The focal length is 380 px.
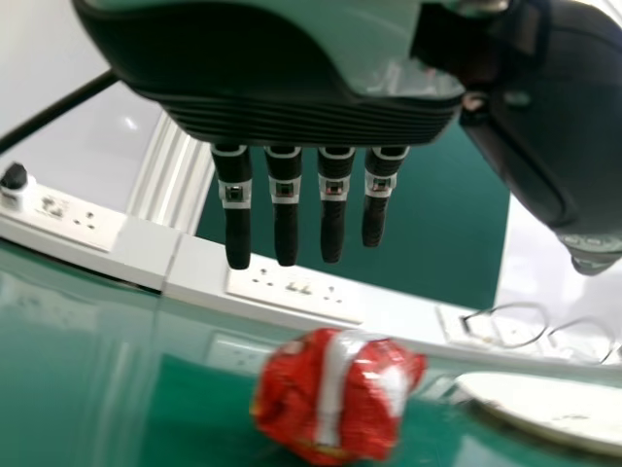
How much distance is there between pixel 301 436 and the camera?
121 millimetres

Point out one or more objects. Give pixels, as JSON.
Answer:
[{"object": "packet", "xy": [335, 394]}]
